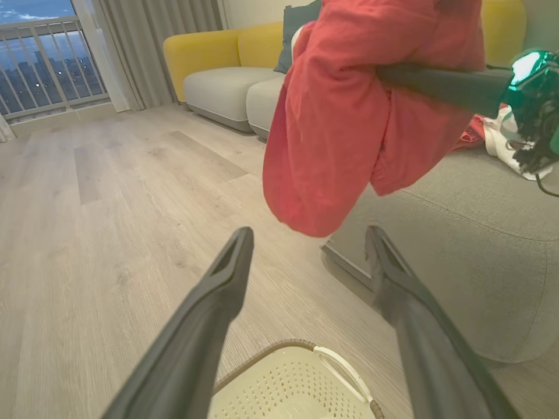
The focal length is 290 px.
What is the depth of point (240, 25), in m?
3.335
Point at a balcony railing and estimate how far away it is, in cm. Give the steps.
Position in the image: (30, 60)
Endpoints: (23, 22), (39, 113)
Size in pixels = sqrt((39 - 23)^2 + (113 - 22)^2) = 92 px
Real size ≈ 88.5 cm
Distance from the camera = focal length * real size / size in pixels = 290 * 88.5 / 92 = 279.0 cm
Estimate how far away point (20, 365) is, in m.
0.618
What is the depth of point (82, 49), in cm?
296.1
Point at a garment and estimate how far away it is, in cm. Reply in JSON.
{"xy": [361, 132], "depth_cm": 20.0}
